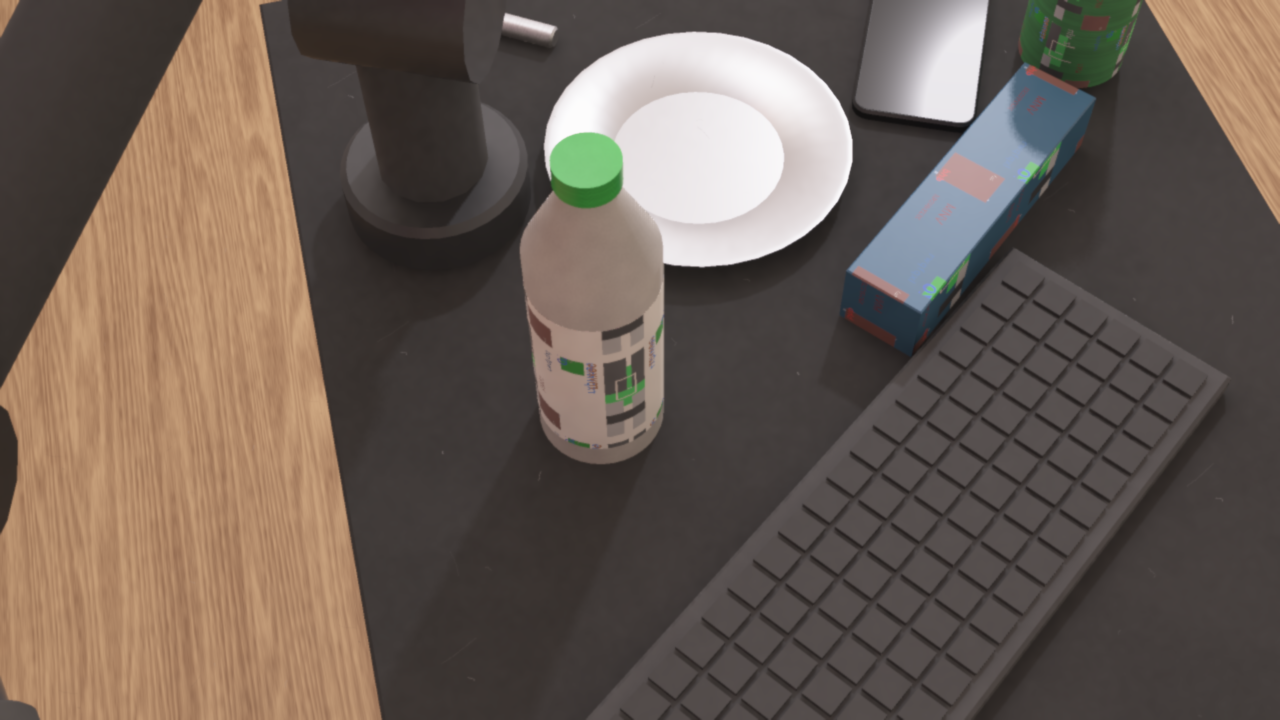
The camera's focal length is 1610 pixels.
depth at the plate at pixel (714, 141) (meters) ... 0.908
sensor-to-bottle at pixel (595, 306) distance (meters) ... 0.686
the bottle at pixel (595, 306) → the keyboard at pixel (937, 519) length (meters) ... 0.201
